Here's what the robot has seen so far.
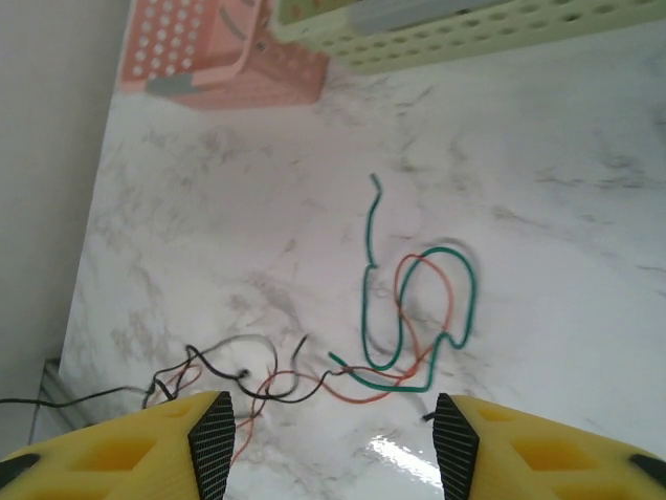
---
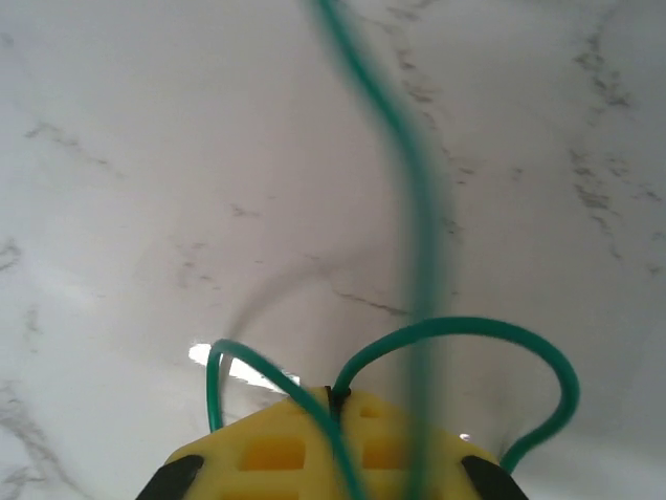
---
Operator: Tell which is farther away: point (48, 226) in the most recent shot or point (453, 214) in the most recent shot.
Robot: point (48, 226) in the most recent shot
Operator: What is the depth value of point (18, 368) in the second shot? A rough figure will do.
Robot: Close to 12 cm.
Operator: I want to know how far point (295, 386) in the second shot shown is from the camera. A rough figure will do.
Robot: It's about 10 cm away.
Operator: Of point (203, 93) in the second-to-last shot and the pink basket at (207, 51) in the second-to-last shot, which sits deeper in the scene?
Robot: That's the pink basket at (207, 51) in the second-to-last shot.
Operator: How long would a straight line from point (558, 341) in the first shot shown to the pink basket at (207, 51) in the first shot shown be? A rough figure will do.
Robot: The distance is about 44 cm.
